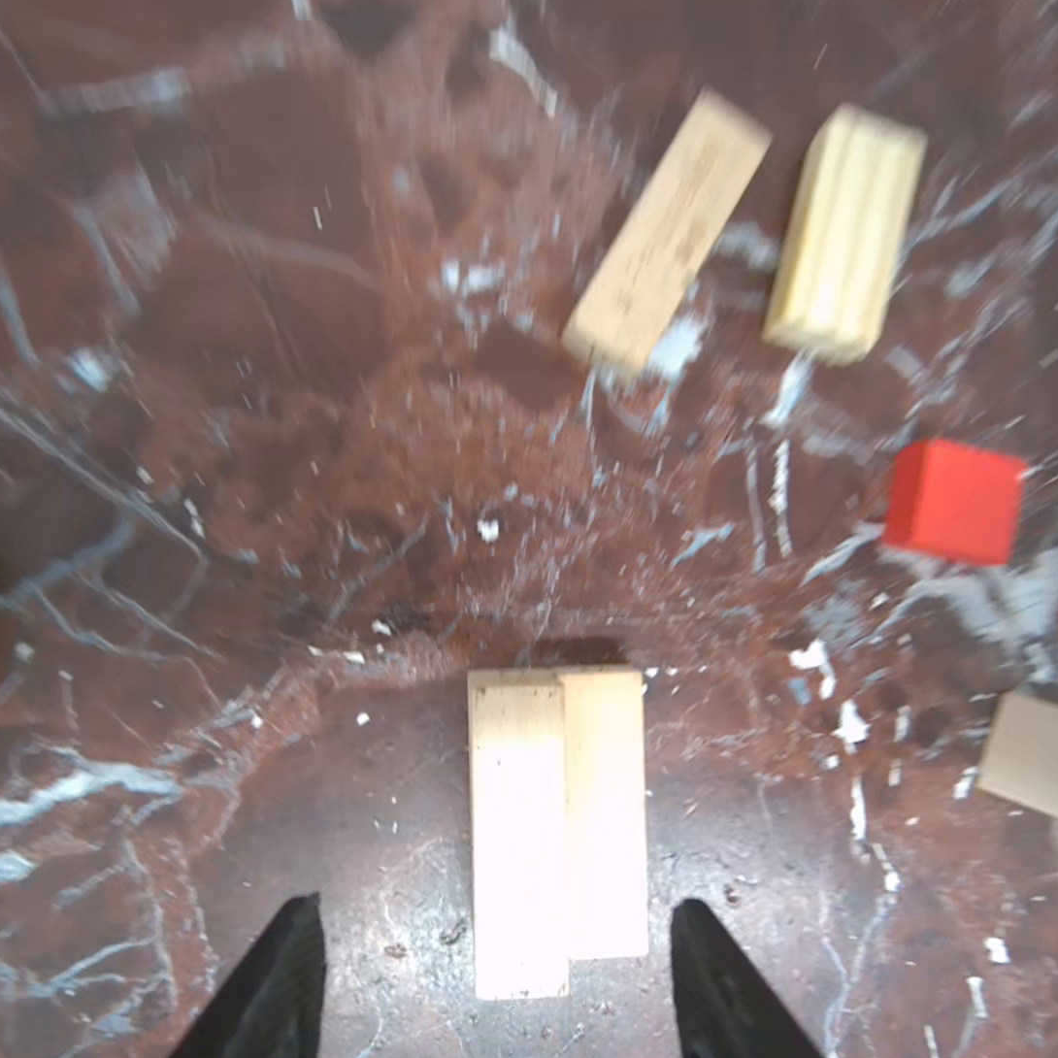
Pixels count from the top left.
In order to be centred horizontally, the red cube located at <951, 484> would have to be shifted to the left.
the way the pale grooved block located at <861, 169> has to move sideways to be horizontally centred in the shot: left.
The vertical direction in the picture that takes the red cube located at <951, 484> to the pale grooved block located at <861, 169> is up.
